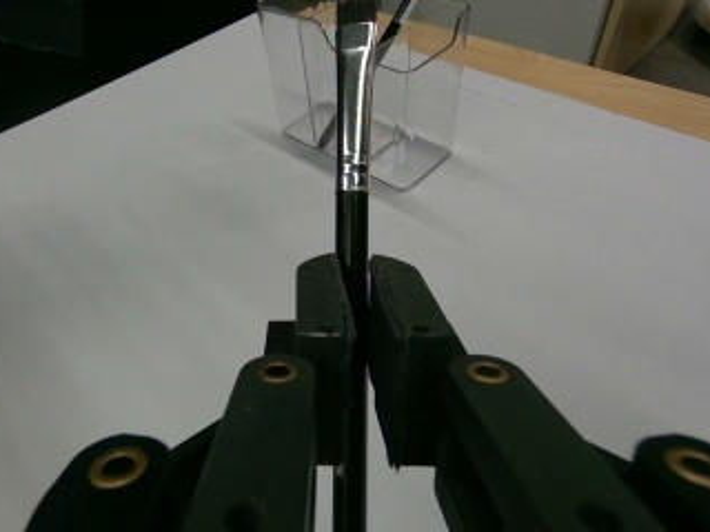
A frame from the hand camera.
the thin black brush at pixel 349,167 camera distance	90mm
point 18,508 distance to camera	201mm
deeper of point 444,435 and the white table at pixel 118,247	the white table at pixel 118,247
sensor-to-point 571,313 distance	258mm
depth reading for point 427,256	290mm
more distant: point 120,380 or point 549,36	point 549,36
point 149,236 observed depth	315mm
